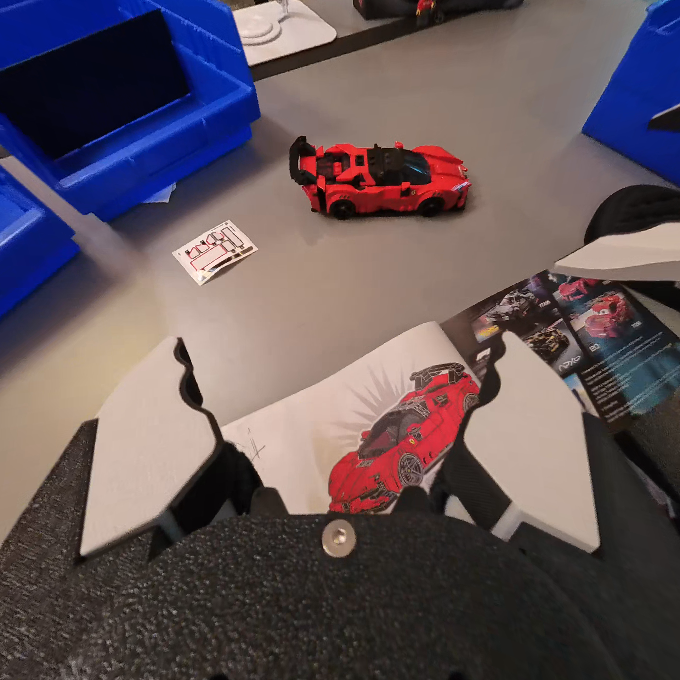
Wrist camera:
[request] quick q: point (x=212, y=380) farther from cam than point (x=249, y=162)?
a) Yes
b) No
[reply] b
[request] quick q: point (x=118, y=122) farther from cam than point (x=156, y=360)?
a) No
b) Yes
[reply] b
[request] quick q: point (x=644, y=146) farther from cam than point (x=116, y=194)?
a) Yes
b) No
[reply] a
[request] how far apart point (x=116, y=194) and point (x=156, y=360)
a) 0.25 metres
b) 0.50 metres
[reply] a
[request] What distance is there between point (x=212, y=380) and point (x=644, y=146)?
a) 0.50 metres
b) 0.70 metres
[reply] a
